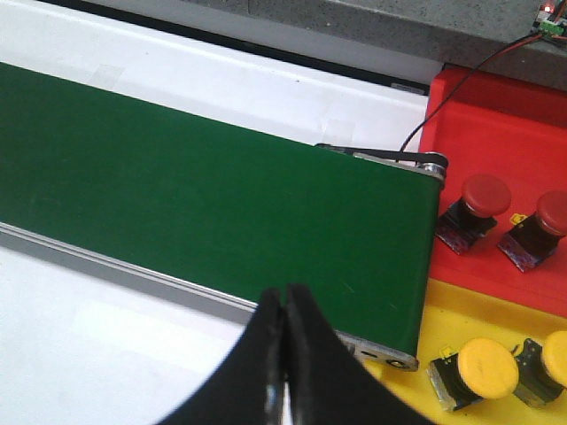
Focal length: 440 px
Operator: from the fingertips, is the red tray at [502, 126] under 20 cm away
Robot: No.
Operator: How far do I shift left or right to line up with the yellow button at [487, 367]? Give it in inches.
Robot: 5.0 in right.
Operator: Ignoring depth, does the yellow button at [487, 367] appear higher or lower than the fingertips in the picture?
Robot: Lower.
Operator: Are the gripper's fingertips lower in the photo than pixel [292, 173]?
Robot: Yes.
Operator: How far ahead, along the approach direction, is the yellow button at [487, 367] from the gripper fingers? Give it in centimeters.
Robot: 12.9 cm.
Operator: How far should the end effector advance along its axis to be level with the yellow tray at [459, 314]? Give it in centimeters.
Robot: 21.8 cm.
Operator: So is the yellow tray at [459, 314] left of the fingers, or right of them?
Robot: Right.
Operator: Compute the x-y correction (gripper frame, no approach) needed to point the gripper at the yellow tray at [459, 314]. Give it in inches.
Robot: 5.8 in right and 5.8 in down.
